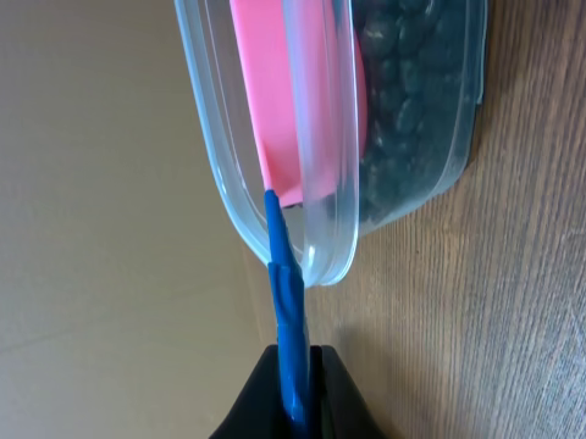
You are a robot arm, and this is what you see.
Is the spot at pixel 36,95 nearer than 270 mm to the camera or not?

Nope.

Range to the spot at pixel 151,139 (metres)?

0.460

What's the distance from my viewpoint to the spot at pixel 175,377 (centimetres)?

57.2

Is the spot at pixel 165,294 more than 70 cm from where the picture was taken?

Nope.

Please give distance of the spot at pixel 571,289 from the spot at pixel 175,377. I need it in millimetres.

558

